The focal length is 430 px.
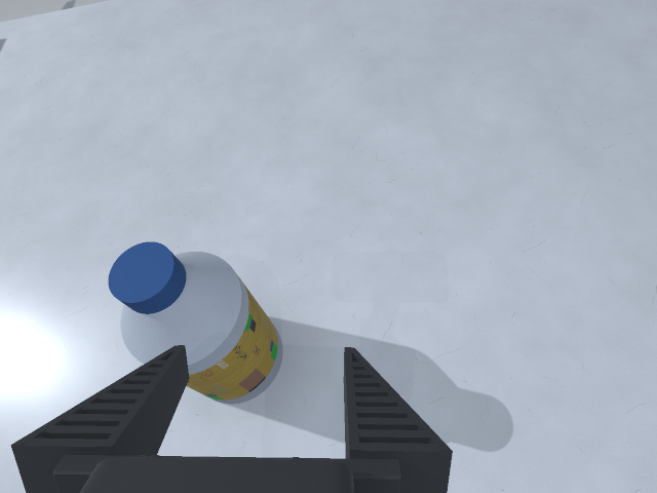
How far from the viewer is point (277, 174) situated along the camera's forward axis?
1.249ft

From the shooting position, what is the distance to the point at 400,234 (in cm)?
33.2

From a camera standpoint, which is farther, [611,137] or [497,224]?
[611,137]

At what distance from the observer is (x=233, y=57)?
47.5 centimetres

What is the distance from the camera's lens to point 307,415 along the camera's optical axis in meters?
0.28

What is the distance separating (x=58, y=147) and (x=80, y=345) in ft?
0.76

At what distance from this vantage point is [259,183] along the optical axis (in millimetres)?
378

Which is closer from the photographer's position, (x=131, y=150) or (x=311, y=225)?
(x=311, y=225)

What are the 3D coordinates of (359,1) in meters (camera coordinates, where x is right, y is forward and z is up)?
(0.036, 0.494, 0.282)

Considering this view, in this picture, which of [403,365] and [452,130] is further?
[452,130]

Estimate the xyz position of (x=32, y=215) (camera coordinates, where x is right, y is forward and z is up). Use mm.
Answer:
(-274, 397, 29)

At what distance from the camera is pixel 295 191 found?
1.207 ft

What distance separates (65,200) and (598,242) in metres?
0.45

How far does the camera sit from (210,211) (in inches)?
14.58

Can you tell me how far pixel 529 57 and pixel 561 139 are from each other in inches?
4.19

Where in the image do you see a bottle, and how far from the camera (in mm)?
(196, 319), 202 mm

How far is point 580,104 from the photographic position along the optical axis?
372 millimetres

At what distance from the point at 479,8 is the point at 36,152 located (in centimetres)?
48.7
